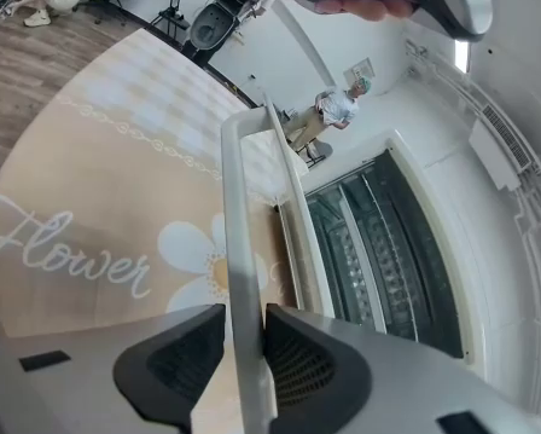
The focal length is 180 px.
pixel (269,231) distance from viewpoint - 35.2 cm.
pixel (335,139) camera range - 344.0 cm.
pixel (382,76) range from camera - 268.7 cm.
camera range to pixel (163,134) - 22.0 cm.
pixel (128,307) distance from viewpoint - 11.6 cm.
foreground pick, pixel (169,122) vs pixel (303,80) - Pixel (169,122).
